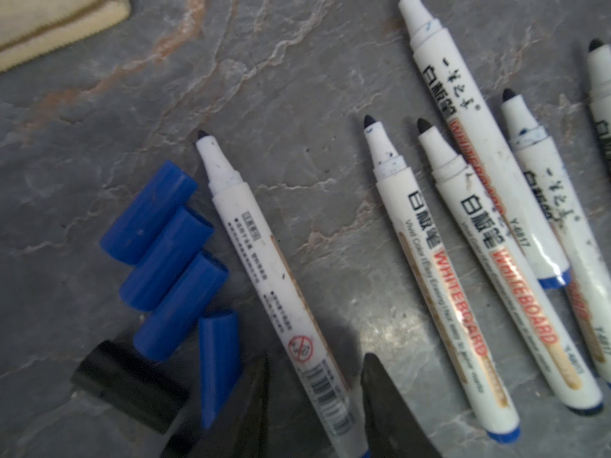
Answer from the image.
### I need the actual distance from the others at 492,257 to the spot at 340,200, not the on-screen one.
They're about 61 mm apart.

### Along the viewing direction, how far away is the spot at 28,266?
The depth is 94 mm.

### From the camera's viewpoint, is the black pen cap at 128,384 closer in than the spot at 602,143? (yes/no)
Yes

